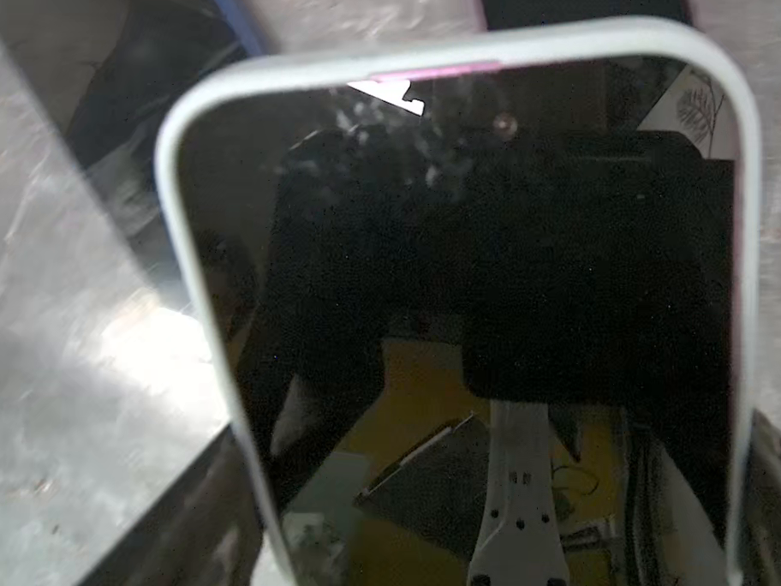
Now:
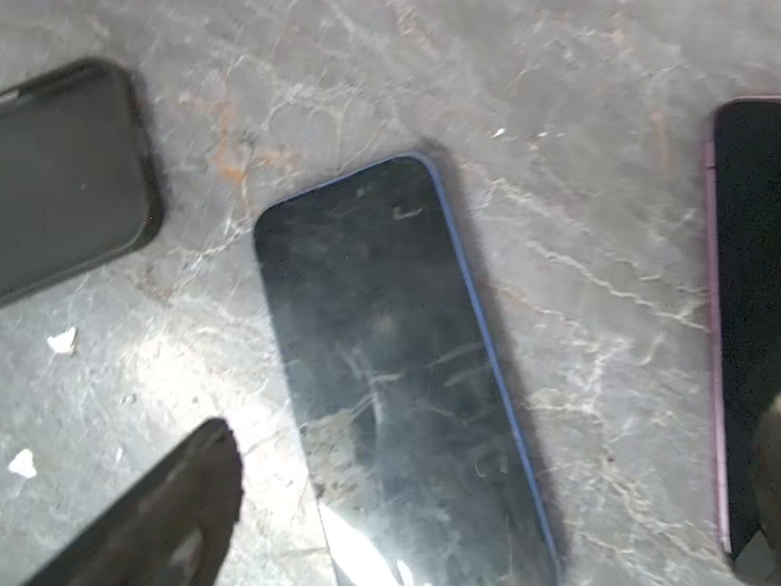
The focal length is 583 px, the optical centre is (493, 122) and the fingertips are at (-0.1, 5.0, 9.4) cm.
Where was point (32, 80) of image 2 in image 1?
out of view
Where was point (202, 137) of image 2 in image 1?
out of view
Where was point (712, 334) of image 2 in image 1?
out of view
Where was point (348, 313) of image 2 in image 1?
[101, 54]
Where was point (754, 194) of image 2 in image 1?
out of view
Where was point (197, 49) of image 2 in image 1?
out of view
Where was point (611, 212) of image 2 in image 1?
out of view
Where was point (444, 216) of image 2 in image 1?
out of view
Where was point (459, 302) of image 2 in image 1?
[210, 13]
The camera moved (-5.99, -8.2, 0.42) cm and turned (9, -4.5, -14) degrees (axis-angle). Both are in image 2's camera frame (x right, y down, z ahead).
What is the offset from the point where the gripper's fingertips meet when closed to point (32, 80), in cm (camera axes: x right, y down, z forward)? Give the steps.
In image 1: out of view, so can't triangulate
Estimated depth ≈ 23.0 cm
Right of the camera ≈ -18.4 cm
Down from the camera ≈ -1.5 cm
Offset = (right, down, depth) − fingertips = (-18.4, -1.5, 23.0) − (-0.1, 5.0, 9.4) = (-18.3, -6.5, 13.6) cm
If I closed now, would that point be between the fingertips? no
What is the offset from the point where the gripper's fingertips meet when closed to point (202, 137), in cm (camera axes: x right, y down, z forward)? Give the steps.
In image 1: out of view, so can't triangulate
Estimated depth ≈ 22.8 cm
Right of the camera = (x − centre x) × depth / focal length = (202 − 493) × 22.8 / 583 = -11.4 cm
Down from the camera = (y − centre y) × depth / focal length = (137 − 122) × 22.8 / 583 = 0.6 cm
Offset = (right, down, depth) − fingertips = (-11.4, 0.6, 22.8) − (-0.1, 5.0, 9.4) = (-11.3, -4.4, 13.4) cm
If I closed now, would that point be between the fingertips? no
